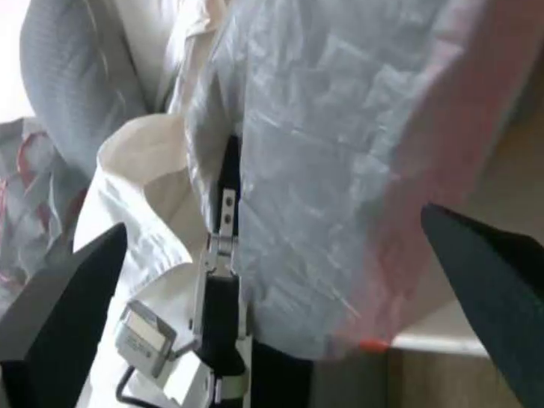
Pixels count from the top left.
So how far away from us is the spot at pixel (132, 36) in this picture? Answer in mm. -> 698
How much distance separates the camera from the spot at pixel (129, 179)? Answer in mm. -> 424
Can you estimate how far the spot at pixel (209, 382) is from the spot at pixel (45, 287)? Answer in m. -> 0.205
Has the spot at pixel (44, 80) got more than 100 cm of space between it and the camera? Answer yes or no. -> no
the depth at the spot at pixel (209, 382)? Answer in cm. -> 27.3
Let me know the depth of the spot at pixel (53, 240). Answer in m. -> 0.735
